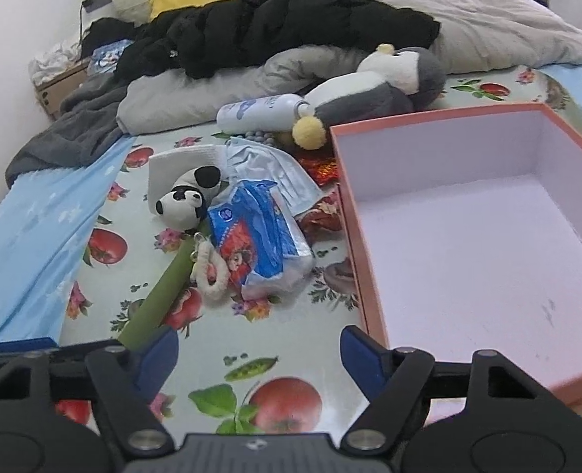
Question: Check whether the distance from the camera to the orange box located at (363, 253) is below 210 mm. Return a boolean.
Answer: false

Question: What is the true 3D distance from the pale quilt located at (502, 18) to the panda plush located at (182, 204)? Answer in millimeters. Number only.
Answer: 1010

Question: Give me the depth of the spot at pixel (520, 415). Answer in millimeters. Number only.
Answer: 62

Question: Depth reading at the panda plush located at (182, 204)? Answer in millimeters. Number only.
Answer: 468

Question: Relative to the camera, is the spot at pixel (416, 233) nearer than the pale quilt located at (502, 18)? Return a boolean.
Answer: true

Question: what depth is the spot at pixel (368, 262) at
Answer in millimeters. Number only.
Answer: 283

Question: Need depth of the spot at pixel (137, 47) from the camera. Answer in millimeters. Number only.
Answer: 976

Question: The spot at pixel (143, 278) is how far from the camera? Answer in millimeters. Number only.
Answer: 492

